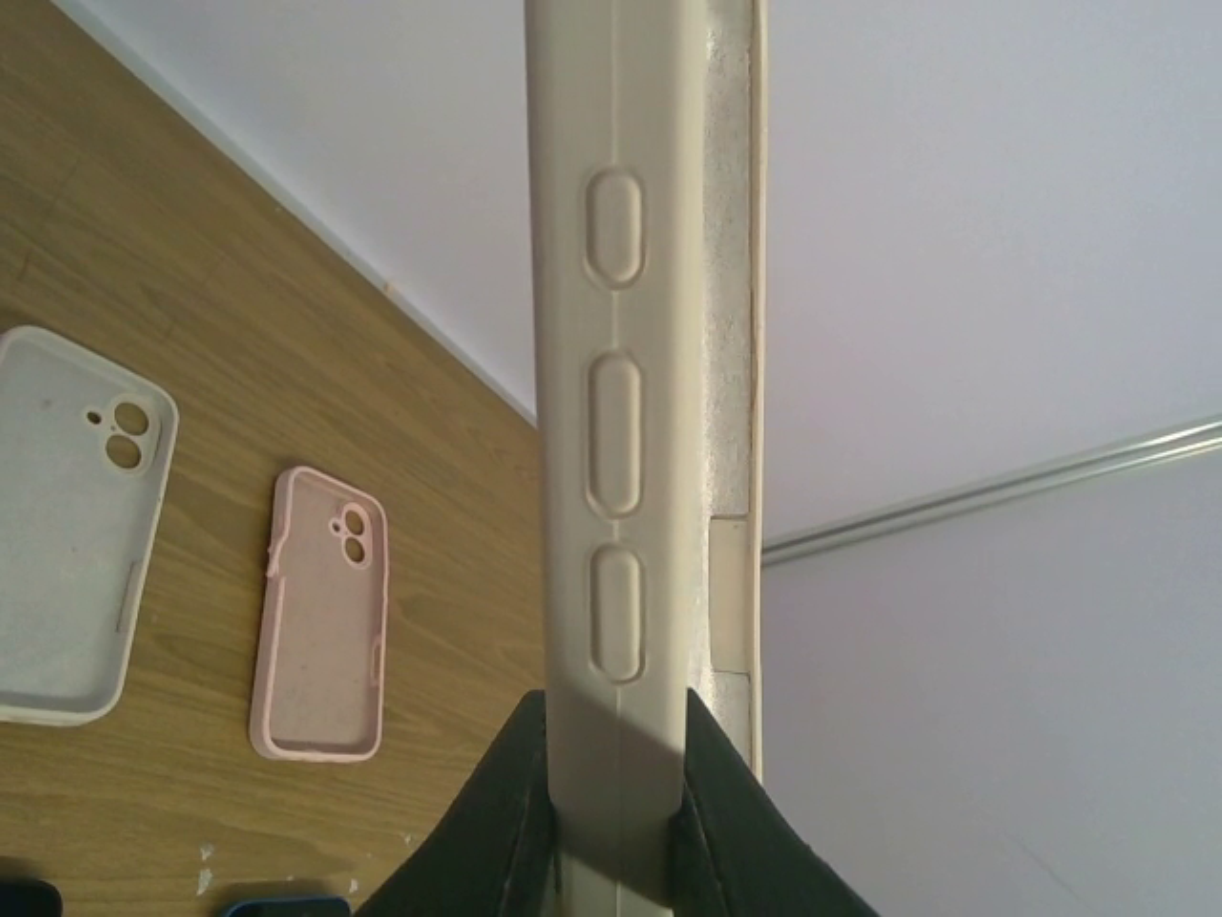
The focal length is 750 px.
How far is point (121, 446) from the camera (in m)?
0.325
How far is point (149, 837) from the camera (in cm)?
29.1
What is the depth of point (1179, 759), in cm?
73.2
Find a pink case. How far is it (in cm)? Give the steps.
Location: (316, 707)
Opposite edges: (314, 759), (329, 476)
Apparent span = √((329 - 314)² + (759 - 476)²) = 283 px
Actual span ≈ 15.2 cm
Distance = focal length · actual span / apparent span = 750 · 15.2 / 283 = 40.3 cm
